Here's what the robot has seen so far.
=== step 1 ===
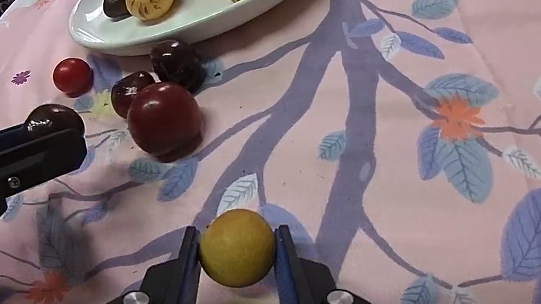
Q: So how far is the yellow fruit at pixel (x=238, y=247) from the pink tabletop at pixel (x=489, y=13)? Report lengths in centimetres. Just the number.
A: 23.4
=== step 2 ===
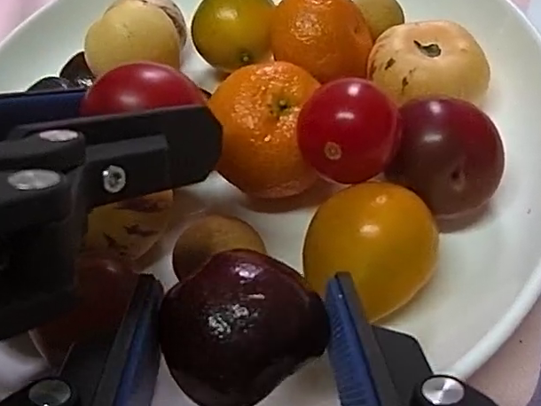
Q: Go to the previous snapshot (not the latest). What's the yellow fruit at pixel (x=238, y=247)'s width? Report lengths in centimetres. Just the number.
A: 2.5
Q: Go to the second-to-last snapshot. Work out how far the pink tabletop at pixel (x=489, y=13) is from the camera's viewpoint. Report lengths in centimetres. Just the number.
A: 17.7
